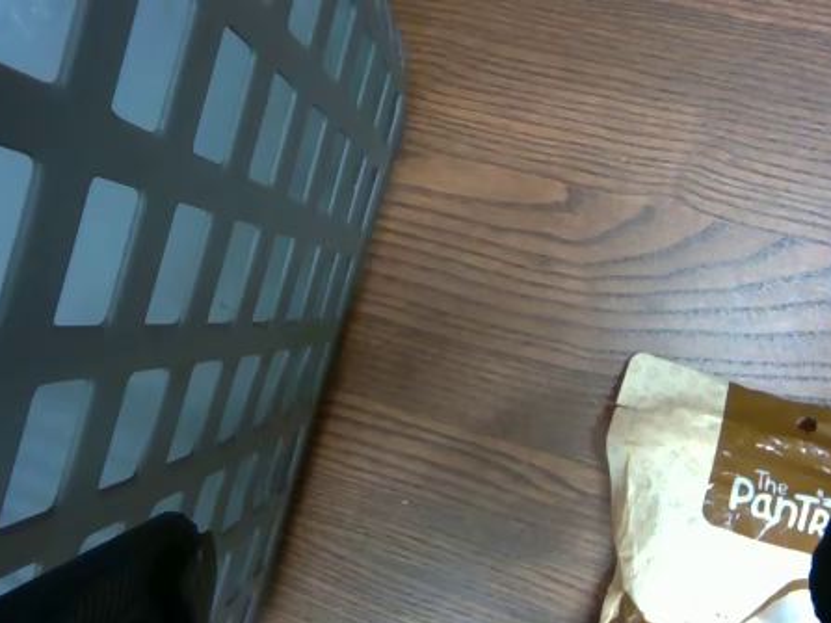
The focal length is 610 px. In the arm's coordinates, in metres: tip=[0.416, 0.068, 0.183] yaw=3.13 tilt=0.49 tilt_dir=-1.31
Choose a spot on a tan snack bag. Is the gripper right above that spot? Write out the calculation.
Tan snack bag: at (740, 463)
Spot straight below the gripper: (547, 417)
Error right in the image ≈ 0.079 m
Error up in the image ≈ -0.013 m
Image right, in the arm's axes = (cos(yaw), sin(yaw)) = (cos(3.13), sin(3.13)) = (-1.000, 0.012)
Image up, in the arm's axes = (-sin(yaw), cos(yaw)) = (-0.012, -1.000)
Move = error right × image right + error up × image up = 0.079 × (-1.000, 0.012) + (-0.013) × (-0.012, -1.000) = (-0.079, 0.014) m
New position = tip + move = (0.416, 0.068) + (-0.079, 0.014) = (0.337, 0.082) m
Distance to move = √((-0.079)² + 0.014²) = 0.080 m
Lined up (within 0.02 m)? 0.080 ≥ 0.02, so no
